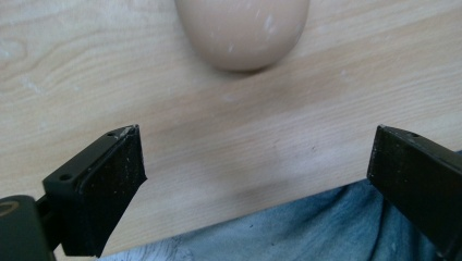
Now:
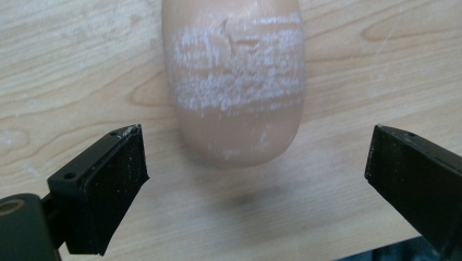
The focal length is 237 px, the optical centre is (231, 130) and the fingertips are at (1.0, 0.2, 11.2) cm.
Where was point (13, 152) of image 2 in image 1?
[12, 66]
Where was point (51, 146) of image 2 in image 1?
[50, 58]
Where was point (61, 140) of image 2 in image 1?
[60, 52]
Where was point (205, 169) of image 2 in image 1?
[210, 82]
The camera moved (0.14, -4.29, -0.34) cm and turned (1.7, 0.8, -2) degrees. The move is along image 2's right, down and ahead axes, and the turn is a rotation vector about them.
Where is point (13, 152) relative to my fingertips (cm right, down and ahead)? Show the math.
In image 1: (12, 66)
Lens distortion: small
Corrected for the turn = (12, 66) rotated by (-1.7, -0.8, 2) degrees = (10, 65)
Disparity in y = 65 − 152 = -87 px
Pixels from centre = 65 − 130 = -65 px
Depth = (focal length × move down − pixels from centre × move ahead) ÷ disparity = (237 × (-4.29) − (-65) × (-0.34)) ÷ (-87) = (-1016.73 − 22.1) ÷ (-87) = -1038.83 ÷ (-87) = 11.9 cm
Right of the camera = (x − centre x) × depth ÷ focal length = (13 − 231) × 11.9 ÷ 237 = -10.9 cm
Down from the camera = (y − centre y) × depth ÷ focal length = (152 − 130) × 11.9 ÷ 237 = 1.1 cm
From the fingertips = (right, down, depth) − fingertips = (-10.9, 1.1, 11.9) − (1.0, 0.2, 11.2) = (-11.9, 0.9, 0.7) cm
Would closing now pinch that exact spot? no
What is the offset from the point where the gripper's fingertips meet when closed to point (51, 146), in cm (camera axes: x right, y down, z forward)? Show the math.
In image 1: (50, 58)
Lens distortion: small
Corrected for the turn = (50, 58) rotated by (-1.7, -0.8, 2) degrees = (49, 59)
Disparity in y = 59 − 146 = -87 px
Pixels from centre = 59 − 130 = -71 px
Depth = (focal length × move down − pixels from centre × move ahead) ÷ disparity = (237 × (-4.29) − (-71) × (-0.34)) ÷ (-87) = (-1016.73 − 24.14) ÷ (-87) = -1040.87 ÷ (-87) = 12.0 cm
Right of the camera = (x − centre x) × depth ÷ focal length = (51 − 231) × 12.0 ÷ 237 = -9.1 cm
Down from the camera = (y − centre y) × depth ÷ focal length = (146 − 130) × 12.0 ÷ 237 = 0.8 cm
From the fingertips = (right, down, depth) − fingertips = (-9.1, 0.8, 12.0) − (1.0, 0.2, 11.2) = (-10.1, 0.6, 0.8) cm
Would closing now pinch that exact spot? no
